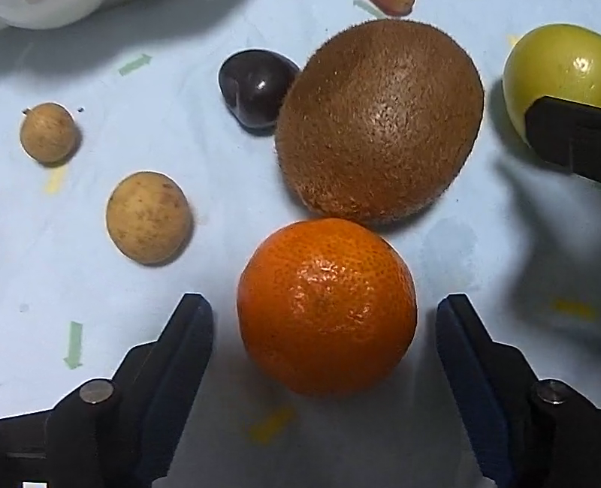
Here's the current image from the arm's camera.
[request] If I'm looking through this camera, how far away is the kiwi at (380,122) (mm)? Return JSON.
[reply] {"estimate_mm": 106}
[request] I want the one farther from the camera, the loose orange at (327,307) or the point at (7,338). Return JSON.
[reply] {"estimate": "point at (7,338)"}
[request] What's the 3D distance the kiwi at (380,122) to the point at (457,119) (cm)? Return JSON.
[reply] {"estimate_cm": 2.2}
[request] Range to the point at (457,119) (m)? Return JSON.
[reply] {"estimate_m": 0.110}
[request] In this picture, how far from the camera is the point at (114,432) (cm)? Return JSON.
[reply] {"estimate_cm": 7.2}
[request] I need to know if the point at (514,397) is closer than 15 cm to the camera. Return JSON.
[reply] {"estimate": true}
